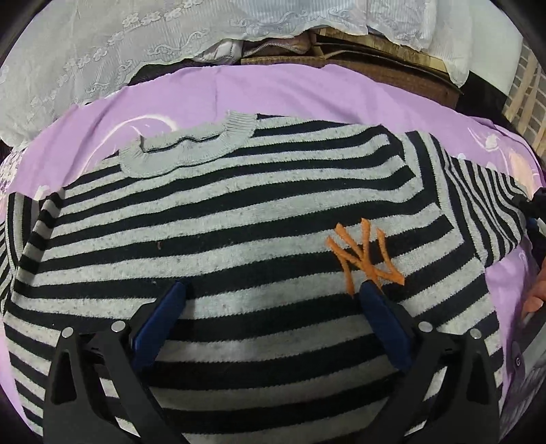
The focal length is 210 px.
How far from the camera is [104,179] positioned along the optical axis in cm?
17.4

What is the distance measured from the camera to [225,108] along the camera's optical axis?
222 mm

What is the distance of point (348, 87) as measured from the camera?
0.690 feet

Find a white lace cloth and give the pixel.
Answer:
(102, 61)

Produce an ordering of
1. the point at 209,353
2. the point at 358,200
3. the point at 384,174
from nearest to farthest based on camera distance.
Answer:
the point at 209,353 → the point at 358,200 → the point at 384,174

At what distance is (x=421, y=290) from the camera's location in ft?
0.33

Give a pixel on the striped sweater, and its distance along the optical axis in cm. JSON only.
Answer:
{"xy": [222, 219], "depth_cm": 13.8}

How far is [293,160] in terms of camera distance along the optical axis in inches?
6.69

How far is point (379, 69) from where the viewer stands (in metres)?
0.39

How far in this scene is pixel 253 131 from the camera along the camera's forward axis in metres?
0.20

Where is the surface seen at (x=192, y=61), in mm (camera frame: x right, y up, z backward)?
(-199, 409, -383)

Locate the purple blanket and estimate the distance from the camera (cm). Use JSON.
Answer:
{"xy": [273, 92], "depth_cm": 22.7}

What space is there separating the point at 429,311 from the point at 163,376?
15.2 centimetres

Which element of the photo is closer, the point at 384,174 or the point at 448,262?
the point at 448,262

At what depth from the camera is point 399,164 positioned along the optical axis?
15.8 cm

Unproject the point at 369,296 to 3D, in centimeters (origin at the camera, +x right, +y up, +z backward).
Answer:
(5.0, -3.6, -9.4)

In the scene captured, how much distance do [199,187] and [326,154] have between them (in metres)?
0.11

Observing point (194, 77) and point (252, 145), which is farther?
point (194, 77)

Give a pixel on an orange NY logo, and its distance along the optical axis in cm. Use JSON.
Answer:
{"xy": [365, 256], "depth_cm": 11.8}

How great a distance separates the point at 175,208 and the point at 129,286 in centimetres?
6.7

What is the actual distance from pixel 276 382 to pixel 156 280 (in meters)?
0.09
